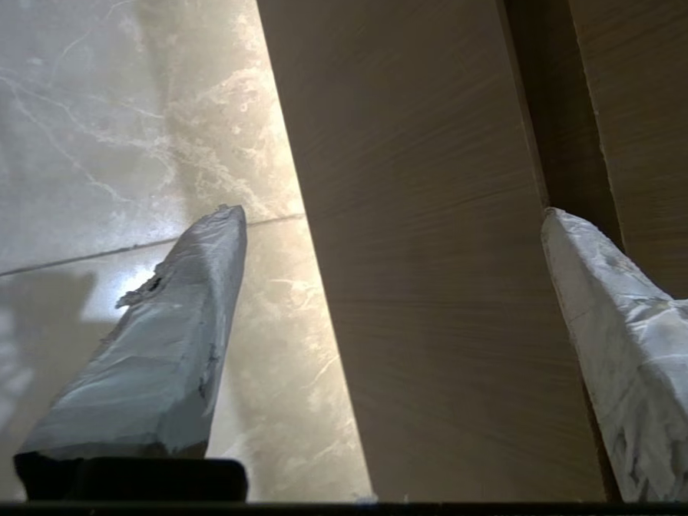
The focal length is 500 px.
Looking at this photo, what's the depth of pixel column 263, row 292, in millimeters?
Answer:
Approximately 613 millimeters.
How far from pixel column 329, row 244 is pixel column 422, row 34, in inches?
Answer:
7.5 inches or so.
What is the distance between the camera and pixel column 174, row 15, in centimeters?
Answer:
Around 59.9 centimeters.
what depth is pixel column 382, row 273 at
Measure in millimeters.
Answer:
That's 342 millimeters.
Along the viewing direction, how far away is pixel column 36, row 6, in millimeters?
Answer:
Depth: 541 millimeters.
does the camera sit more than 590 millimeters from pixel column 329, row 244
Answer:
no
